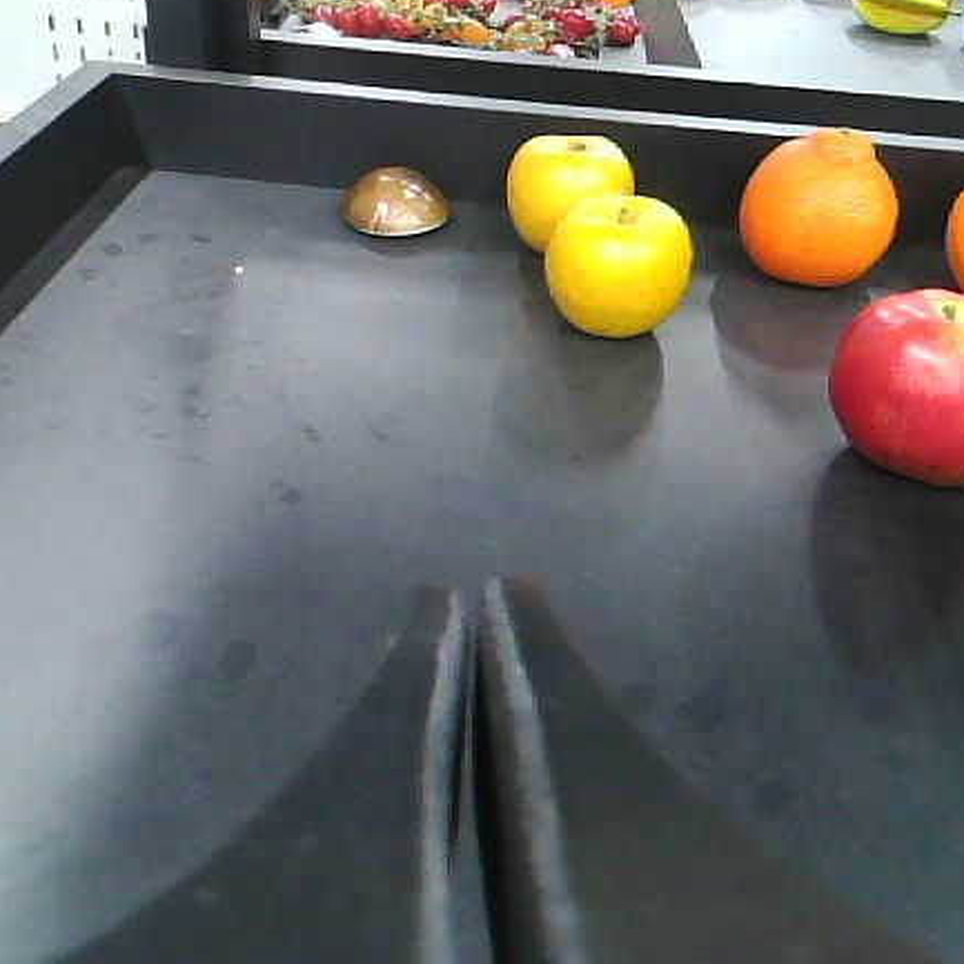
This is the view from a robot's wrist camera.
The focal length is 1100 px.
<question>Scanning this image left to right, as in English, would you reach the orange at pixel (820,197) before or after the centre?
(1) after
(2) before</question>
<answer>(1)</answer>
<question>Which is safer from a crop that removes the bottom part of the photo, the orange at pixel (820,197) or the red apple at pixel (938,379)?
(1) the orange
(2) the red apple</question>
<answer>(1)</answer>
